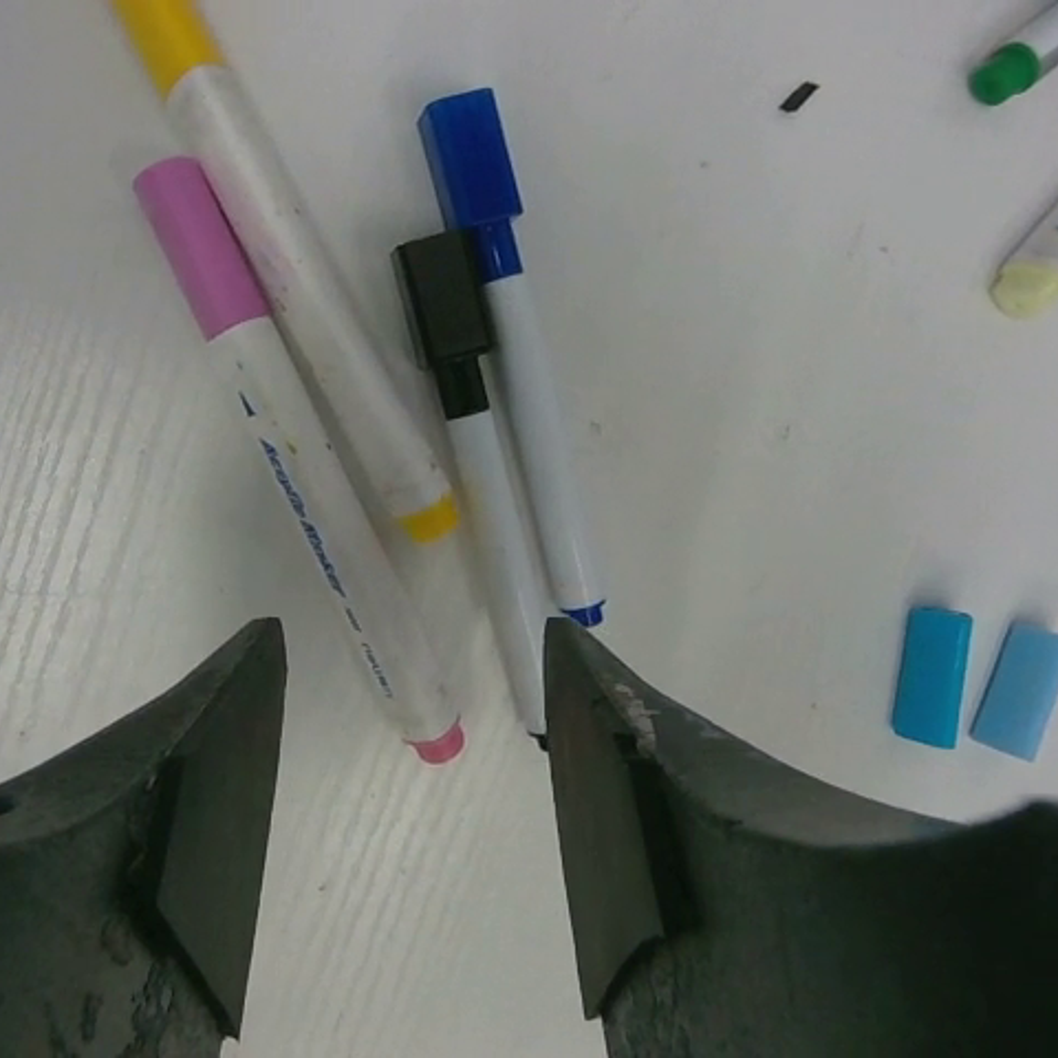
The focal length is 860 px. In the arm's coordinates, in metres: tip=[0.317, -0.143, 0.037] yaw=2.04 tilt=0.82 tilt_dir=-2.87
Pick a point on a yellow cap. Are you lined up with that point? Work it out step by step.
Yellow cap: at (166, 38)
Where the gripper would land, going straight down: (394, 620)
Error right in the picture ≈ -0.039 m
Error up in the picture ≈ 0.102 m
Picture right, in the arm's axes = (cos(yaw), sin(yaw)) = (cos(2.04), sin(2.04)) = (-0.452, 0.892)
Picture up, in the arm's axes = (-sin(yaw), cos(yaw)) = (-0.892, -0.452)
Move = error right · picture right + error up · picture up = -0.039 · (-0.452, 0.892) + 0.102 · (-0.892, -0.452) = (-0.073, -0.081) m
New position = tip + move = (0.317, -0.143) + (-0.073, -0.081) = (0.244, -0.224) m
Length of the move = √((-0.073)² + (-0.081)²) = 0.109 m
Lined up (within 0.02 m)? 0.109 ≥ 0.02, so no
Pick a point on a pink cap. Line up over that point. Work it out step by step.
Pink cap: at (199, 245)
Where the gripper would land, going straight down: (394, 620)
Error right in the picture ≈ -0.035 m
Error up in the picture ≈ 0.068 m
Picture right, in the arm's axes = (cos(yaw), sin(yaw)) = (cos(2.04), sin(2.04)) = (-0.452, 0.892)
Picture up, in the arm's axes = (-sin(yaw), cos(yaw)) = (-0.892, -0.452)
Move = error right · picture right + error up · picture up = -0.035 · (-0.452, 0.892) + 0.068 · (-0.892, -0.452) = (-0.045, -0.062) m
New position = tip + move = (0.317, -0.143) + (-0.045, -0.062) = (0.272, -0.205) m
Length of the move = √((-0.045)² + (-0.062)²) = 0.077 m
Lined up already (within 0.02 m)? 0.077 ≥ 0.02, so no
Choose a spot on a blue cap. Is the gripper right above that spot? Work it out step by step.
Blue cap: at (466, 155)
Where the gripper would land, going straight down: (394, 620)
Error right in the picture ≈ 0.013 m
Error up in the picture ≈ 0.085 m
Picture right, in the arm's axes = (cos(yaw), sin(yaw)) = (cos(2.04), sin(2.04)) = (-0.452, 0.892)
Picture up, in the arm's axes = (-sin(yaw), cos(yaw)) = (-0.892, -0.452)
Move = error right · picture right + error up · picture up = 0.013 · (-0.452, 0.892) + 0.085 · (-0.892, -0.452) = (-0.082, -0.027) m
New position = tip + move = (0.317, -0.143) + (-0.082, -0.027) = (0.235, -0.170) m
Length of the move = √((-0.082)² + (-0.027)²) = 0.086 m
Lined up (within 0.02 m)? 0.086 ≥ 0.02, so no
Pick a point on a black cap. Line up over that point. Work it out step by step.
Black cap: at (444, 298)
Where the gripper would land, going straight down: (394, 620)
Error right in the picture ≈ 0.008 m
Error up in the picture ≈ 0.060 m
Picture right, in the arm's axes = (cos(yaw), sin(yaw)) = (cos(2.04), sin(2.04)) = (-0.452, 0.892)
Picture up, in the arm's axes = (-sin(yaw), cos(yaw)) = (-0.892, -0.452)
Move = error right · picture right + error up · picture up = 0.008 · (-0.452, 0.892) + 0.060 · (-0.892, -0.452) = (-0.057, -0.020) m
New position = tip + move = (0.317, -0.143) + (-0.057, -0.020) = (0.260, -0.163) m
Length of the move = √((-0.057)² + (-0.020)²) = 0.060 m
Lined up already (within 0.02 m)? 0.060 ≥ 0.02, so no
